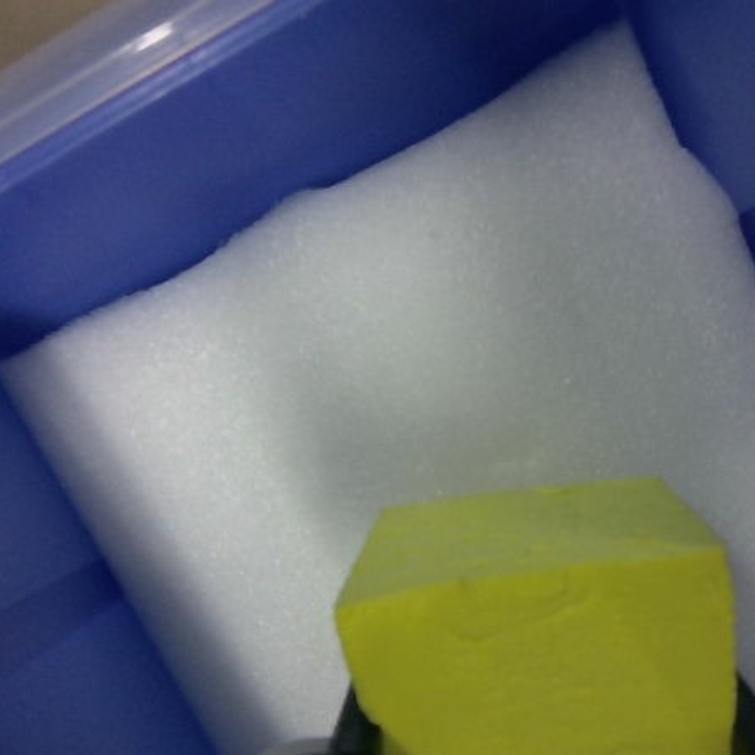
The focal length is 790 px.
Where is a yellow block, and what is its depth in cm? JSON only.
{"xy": [543, 647], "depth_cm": 11.7}
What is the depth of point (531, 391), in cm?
18.7
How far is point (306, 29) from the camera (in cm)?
14.7
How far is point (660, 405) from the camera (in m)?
0.186
